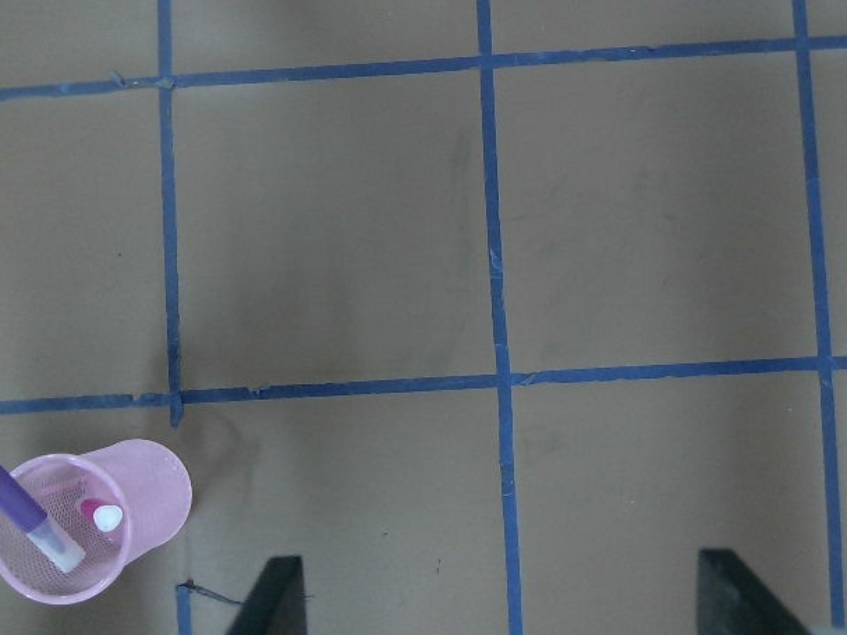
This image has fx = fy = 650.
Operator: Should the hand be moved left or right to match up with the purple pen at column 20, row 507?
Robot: left
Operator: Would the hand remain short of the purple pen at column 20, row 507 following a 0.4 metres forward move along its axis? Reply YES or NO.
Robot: NO
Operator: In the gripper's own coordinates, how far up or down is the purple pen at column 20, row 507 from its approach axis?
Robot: 0.060 metres down
